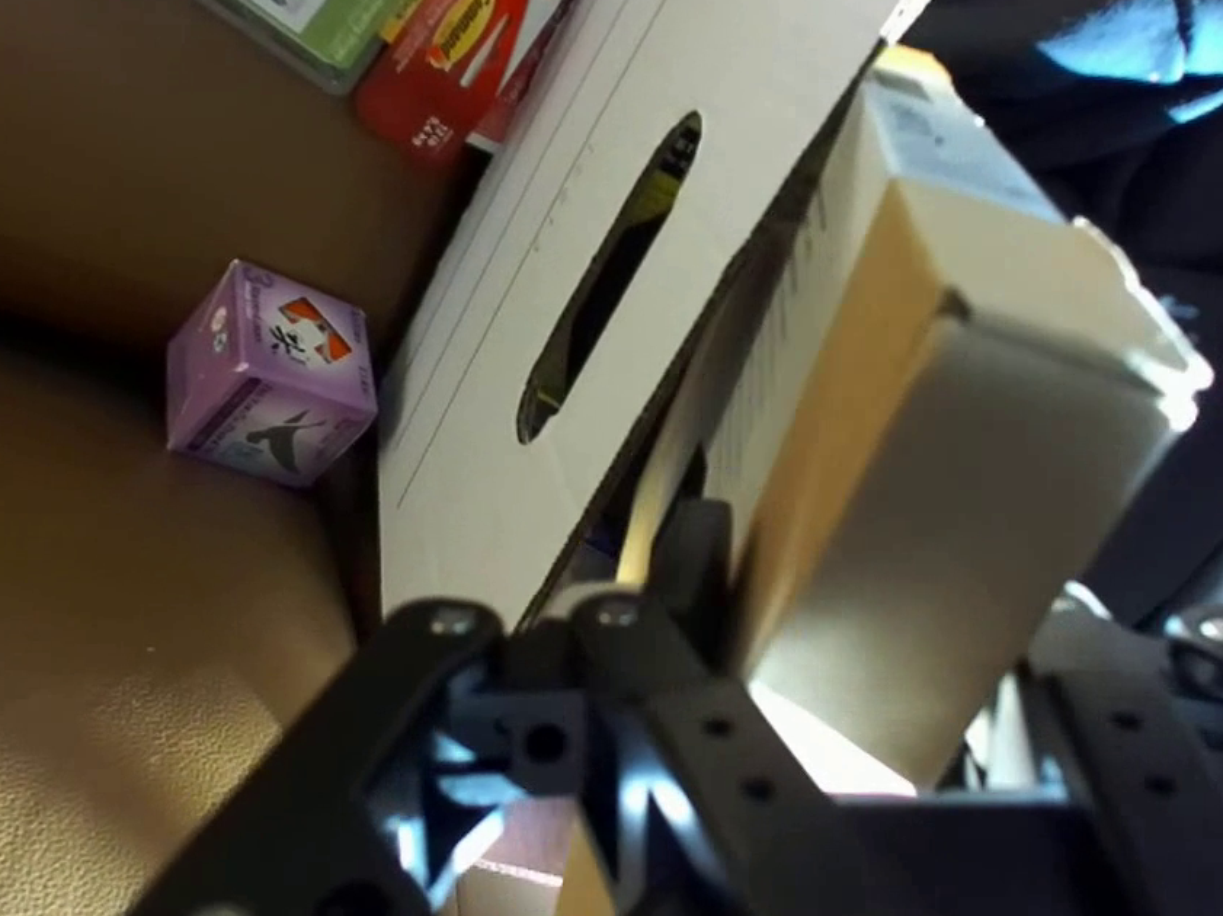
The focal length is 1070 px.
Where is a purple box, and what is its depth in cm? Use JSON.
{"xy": [275, 384], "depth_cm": 41.0}
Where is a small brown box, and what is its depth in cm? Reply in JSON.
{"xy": [929, 513], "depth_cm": 11.3}
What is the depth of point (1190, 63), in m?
0.30
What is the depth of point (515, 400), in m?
0.34
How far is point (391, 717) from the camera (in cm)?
10.4
